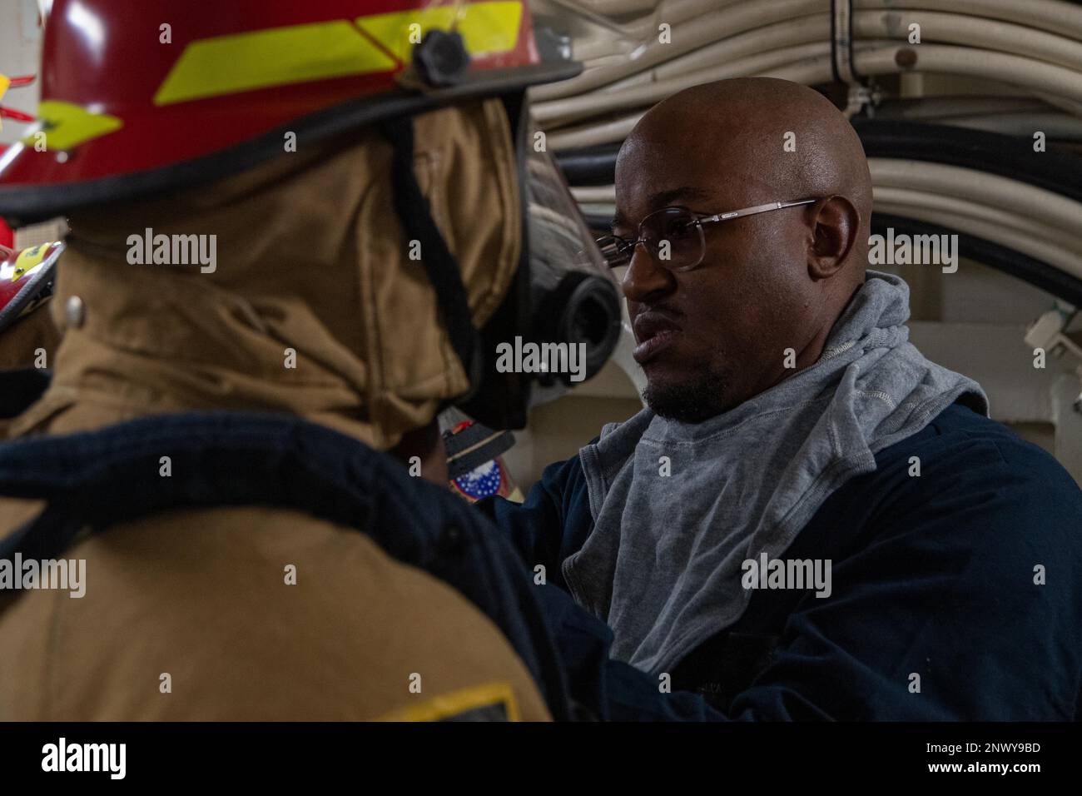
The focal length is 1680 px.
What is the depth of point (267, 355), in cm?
85.0
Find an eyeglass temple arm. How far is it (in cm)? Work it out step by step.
Position in the image: (757, 209)
Edges: (702, 220), (817, 199)
Size in the image = √((817 - 702)² + (220 - 199)²) = 117 px
Physical size ≈ 9.1 cm
Depth = focal length × physical size / size in the image = 1680 × 9.1 / 117 = 130.7 cm
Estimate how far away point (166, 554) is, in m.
0.83
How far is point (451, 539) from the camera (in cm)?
85.7
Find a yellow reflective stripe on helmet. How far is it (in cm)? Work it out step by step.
Position in the image: (270, 61)
Edges: (162, 82), (374, 46)
Size in the image = √((374 - 162)² + (82 - 46)²) = 215 px
Physical size ≈ 11.1 cm
Depth = focal length × physical size / size in the image = 1680 × 11.1 / 215 = 86.7 cm
